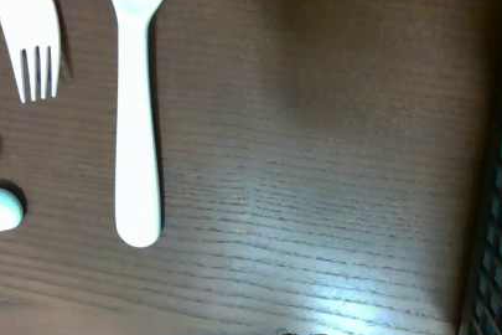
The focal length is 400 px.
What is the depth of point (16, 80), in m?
0.18
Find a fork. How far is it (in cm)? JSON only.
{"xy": [39, 15], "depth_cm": 17.2}
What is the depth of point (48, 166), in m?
0.20
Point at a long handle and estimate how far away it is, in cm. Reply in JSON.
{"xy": [138, 195], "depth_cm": 19.3}
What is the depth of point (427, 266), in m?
0.20
